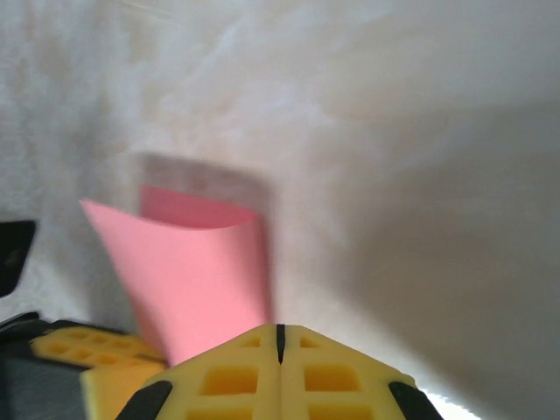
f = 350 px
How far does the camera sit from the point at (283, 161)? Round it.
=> The camera is 12 cm from the point at (283, 161).
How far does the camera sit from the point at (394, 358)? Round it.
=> The camera is 10 cm from the point at (394, 358).
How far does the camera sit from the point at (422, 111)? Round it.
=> The camera is 9 cm from the point at (422, 111).
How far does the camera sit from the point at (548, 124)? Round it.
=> The camera is 7 cm from the point at (548, 124).
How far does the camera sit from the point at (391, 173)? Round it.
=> The camera is 9 cm from the point at (391, 173).
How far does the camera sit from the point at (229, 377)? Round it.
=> The camera is 7 cm from the point at (229, 377).
